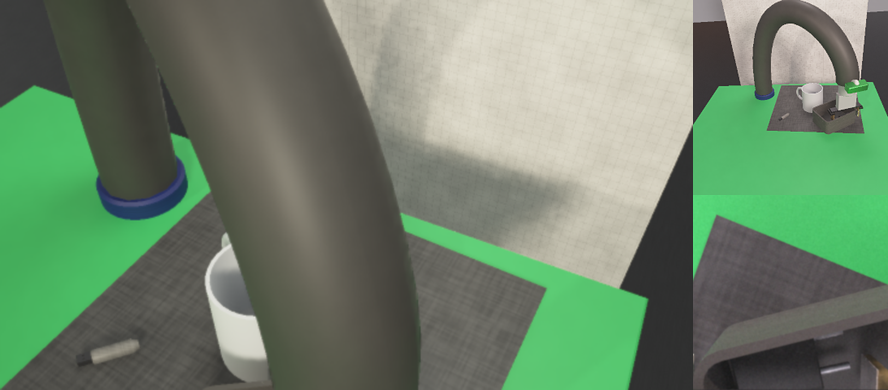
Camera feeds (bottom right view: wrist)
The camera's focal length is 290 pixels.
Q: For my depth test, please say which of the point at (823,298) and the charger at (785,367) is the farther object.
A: The point at (823,298) is further.
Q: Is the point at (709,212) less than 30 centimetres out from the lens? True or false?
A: true
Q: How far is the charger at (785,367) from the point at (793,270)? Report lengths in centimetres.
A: 5 centimetres
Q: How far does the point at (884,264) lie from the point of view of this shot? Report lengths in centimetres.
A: That's 17 centimetres.
